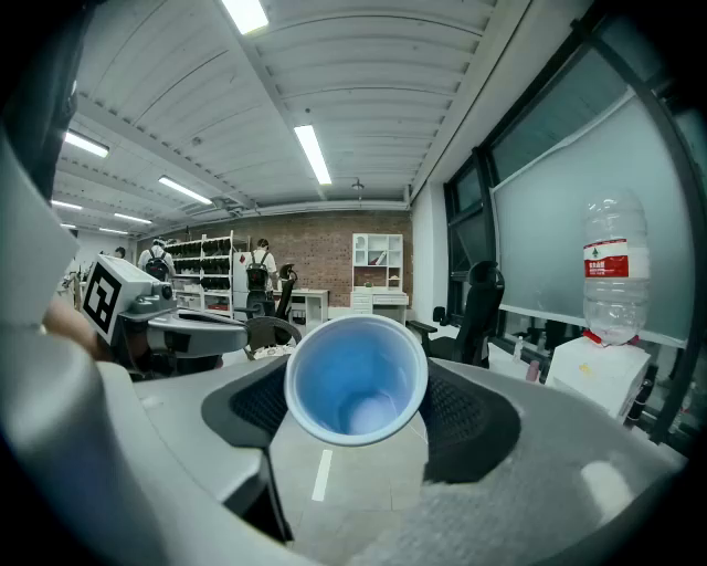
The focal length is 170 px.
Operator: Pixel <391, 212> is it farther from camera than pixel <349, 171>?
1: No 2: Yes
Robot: 2
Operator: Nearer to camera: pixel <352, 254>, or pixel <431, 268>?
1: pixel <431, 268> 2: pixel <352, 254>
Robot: 1
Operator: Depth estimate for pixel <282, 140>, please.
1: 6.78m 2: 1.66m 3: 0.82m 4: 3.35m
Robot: 2
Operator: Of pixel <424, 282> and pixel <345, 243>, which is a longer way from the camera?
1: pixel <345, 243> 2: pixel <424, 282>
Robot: 1
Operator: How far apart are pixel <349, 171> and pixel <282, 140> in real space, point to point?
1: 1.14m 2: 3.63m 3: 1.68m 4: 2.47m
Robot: 1
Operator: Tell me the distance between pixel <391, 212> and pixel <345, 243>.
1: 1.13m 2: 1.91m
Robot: 1
